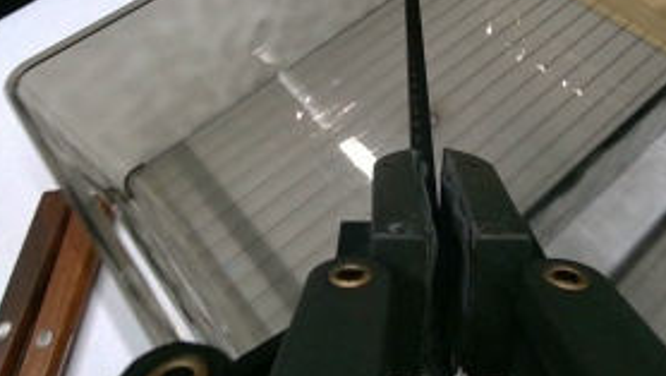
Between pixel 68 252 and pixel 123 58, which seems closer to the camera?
pixel 123 58

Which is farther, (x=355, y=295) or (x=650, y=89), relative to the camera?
(x=650, y=89)

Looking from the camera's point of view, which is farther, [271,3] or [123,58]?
[271,3]

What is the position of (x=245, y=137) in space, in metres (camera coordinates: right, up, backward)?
(-0.041, 0.024, -0.250)

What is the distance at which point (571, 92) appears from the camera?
0.234m

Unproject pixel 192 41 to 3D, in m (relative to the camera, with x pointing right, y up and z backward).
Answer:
(-0.059, 0.062, -0.221)

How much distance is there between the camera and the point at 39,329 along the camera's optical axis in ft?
0.700

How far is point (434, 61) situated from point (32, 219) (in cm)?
19.6

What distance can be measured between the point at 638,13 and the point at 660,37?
0.017 meters

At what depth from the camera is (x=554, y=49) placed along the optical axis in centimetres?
24.6

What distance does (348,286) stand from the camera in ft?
0.218

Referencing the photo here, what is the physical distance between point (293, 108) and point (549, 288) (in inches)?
7.92

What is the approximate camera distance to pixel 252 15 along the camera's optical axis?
23.0cm

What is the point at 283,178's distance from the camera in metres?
0.236

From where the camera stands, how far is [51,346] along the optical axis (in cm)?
21.0

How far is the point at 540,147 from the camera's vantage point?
22.4cm

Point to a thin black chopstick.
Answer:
(413, 46)

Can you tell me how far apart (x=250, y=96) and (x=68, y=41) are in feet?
0.290
